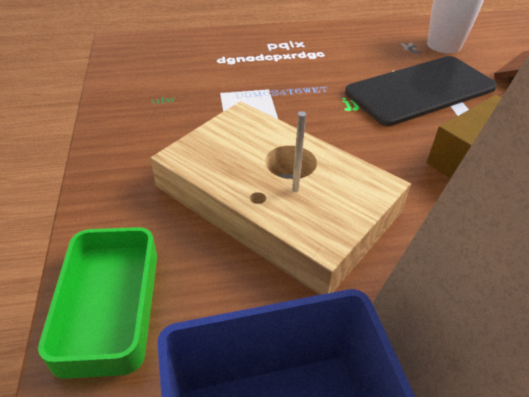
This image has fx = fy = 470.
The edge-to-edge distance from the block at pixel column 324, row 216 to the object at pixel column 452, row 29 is 254 mm.
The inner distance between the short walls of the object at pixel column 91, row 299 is 87 mm.
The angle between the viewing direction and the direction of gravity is 45 degrees.
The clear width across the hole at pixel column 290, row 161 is 39 mm.
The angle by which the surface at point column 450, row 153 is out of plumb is 0 degrees.
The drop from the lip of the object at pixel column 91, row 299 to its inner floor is 17 mm.
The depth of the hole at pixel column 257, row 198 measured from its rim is 9 mm.
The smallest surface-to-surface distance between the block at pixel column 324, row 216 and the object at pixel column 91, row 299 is 44 mm.
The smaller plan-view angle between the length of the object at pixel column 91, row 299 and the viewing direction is 5 degrees.
